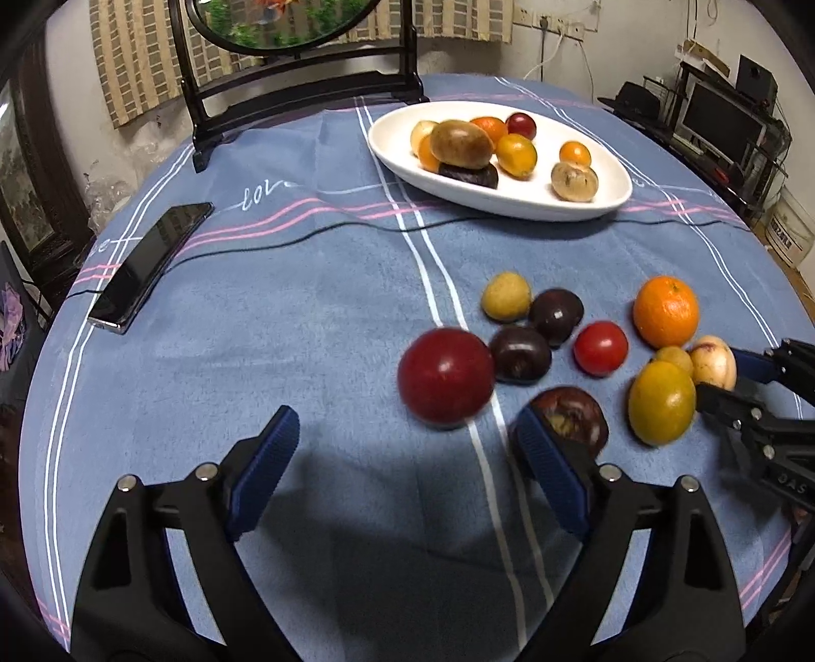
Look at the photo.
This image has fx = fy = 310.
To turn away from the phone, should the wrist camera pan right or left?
Right.
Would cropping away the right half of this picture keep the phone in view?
Yes.
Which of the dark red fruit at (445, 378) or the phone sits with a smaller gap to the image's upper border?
The phone.
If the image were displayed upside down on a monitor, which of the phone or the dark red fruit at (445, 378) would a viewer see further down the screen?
The phone.
